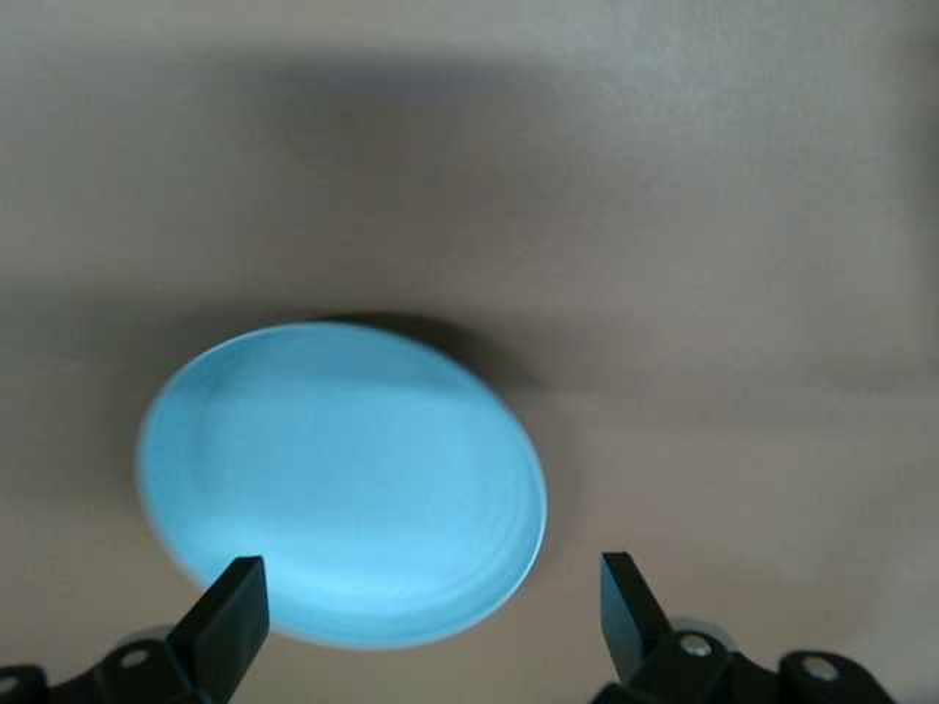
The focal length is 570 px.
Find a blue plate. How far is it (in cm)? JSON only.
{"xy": [338, 451], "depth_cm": 29.5}
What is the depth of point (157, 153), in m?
0.235
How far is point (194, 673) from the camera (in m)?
0.111
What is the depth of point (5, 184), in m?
0.245
